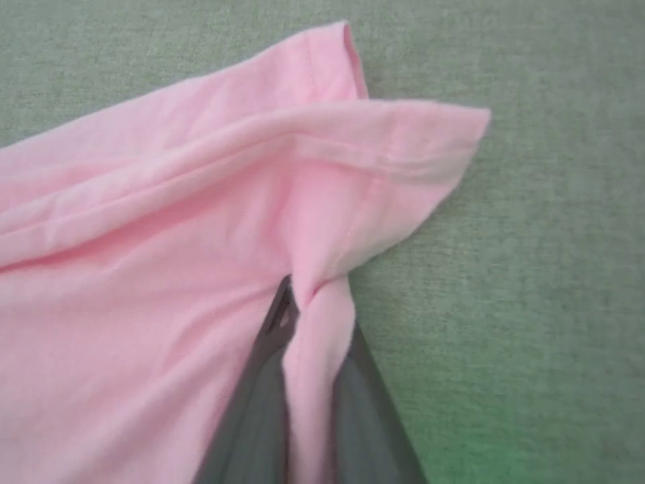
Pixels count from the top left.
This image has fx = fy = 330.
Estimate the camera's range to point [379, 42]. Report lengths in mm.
119 mm
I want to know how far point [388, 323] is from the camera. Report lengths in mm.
96 mm
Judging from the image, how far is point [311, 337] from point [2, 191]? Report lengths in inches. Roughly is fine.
5 in
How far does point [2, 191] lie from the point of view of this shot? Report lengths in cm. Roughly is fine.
12 cm
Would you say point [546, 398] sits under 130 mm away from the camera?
yes
